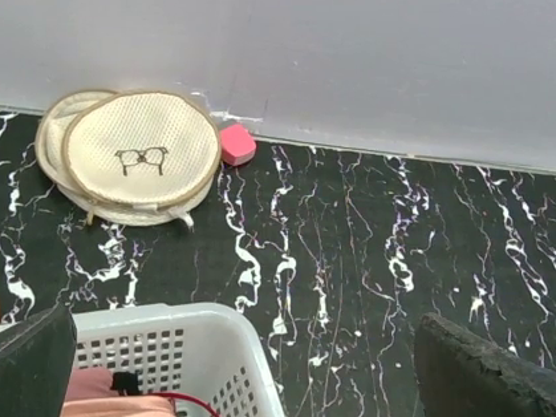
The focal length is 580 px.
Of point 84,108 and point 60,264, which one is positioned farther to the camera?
point 84,108

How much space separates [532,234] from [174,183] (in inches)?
17.21

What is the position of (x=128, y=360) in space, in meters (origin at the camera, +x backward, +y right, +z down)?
(-0.421, -0.113, 0.115)

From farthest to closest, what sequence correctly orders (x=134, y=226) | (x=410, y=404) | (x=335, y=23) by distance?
(x=335, y=23), (x=134, y=226), (x=410, y=404)

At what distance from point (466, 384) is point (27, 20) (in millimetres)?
615

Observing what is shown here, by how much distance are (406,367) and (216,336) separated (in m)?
0.219

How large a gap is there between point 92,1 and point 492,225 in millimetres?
517

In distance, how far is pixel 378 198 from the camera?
69.1 cm

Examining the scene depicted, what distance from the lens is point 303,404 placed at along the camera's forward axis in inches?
19.85

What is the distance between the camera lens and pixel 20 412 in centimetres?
11.1

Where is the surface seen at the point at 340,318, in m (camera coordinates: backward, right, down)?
(-0.572, 0.062, 0.110)

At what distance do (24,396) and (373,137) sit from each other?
666mm

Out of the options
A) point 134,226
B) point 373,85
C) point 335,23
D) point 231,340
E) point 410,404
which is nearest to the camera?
point 231,340

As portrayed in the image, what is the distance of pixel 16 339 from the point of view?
0.378 feet

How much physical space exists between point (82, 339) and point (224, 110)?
0.384m

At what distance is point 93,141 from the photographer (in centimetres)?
60.8

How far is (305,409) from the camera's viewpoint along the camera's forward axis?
50.2cm

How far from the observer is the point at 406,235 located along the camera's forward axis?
0.664m

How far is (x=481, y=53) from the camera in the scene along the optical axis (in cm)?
67.3

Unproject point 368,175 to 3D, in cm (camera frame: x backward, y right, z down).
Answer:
(-71.2, 10.9, -3.8)

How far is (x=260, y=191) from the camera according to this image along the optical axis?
655 mm

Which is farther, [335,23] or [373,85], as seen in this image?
[373,85]

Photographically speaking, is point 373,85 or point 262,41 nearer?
point 262,41
